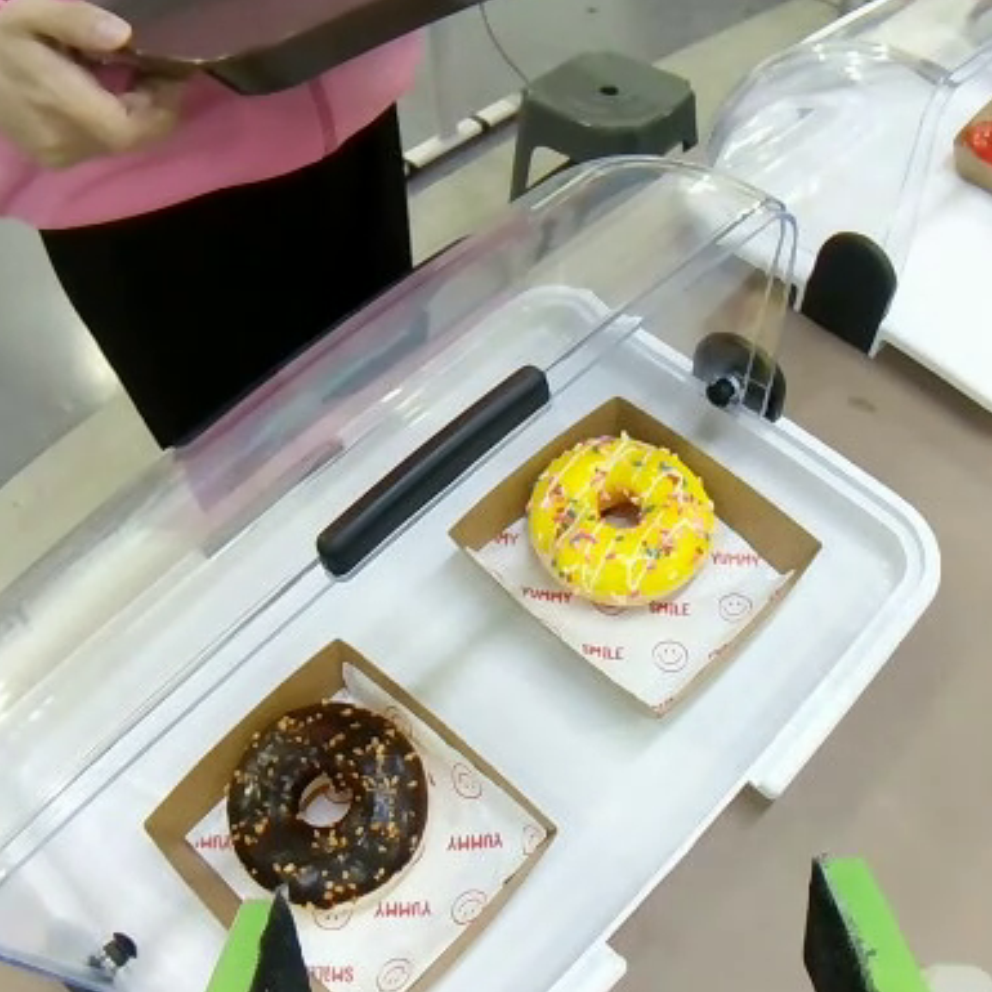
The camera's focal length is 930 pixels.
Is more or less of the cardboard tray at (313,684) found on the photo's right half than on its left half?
less
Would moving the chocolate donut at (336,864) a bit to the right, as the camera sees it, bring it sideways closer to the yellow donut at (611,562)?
yes
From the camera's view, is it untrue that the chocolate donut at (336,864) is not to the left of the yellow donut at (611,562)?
yes
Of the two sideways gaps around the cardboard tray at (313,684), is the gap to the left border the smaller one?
yes
